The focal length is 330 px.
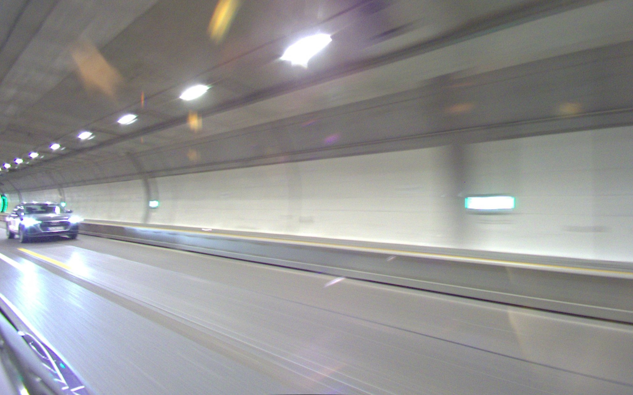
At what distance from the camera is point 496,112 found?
865 centimetres

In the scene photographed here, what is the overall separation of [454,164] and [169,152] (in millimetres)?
15213

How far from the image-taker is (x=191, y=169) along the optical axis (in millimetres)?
18136

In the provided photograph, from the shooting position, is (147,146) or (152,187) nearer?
(147,146)

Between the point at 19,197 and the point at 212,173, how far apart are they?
151 feet

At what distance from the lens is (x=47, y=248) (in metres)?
11.2

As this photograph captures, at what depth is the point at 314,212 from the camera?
42.7 ft

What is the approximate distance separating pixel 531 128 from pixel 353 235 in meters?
6.06

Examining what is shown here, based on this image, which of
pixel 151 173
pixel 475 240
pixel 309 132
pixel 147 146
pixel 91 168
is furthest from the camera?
pixel 91 168

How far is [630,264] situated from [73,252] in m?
14.2

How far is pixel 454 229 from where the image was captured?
31.4ft

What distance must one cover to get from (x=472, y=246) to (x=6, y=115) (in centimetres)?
1884

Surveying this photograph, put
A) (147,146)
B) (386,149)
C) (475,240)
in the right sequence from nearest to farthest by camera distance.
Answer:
1. (475,240)
2. (386,149)
3. (147,146)

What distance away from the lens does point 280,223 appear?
14.1 m

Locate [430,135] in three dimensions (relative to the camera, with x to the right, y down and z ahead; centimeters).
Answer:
(354, -176, 982)

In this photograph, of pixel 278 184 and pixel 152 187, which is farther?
pixel 152 187

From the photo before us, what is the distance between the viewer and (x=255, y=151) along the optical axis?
47.9 ft

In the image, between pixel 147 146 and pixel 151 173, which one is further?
pixel 151 173

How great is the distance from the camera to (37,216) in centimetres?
1419

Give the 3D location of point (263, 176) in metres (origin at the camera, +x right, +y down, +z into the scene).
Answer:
(-2.18, -0.88, 14.81)

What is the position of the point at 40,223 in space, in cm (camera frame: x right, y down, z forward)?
(-1153, 111, 1398)

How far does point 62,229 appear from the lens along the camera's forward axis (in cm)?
1472

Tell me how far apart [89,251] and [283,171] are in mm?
7352
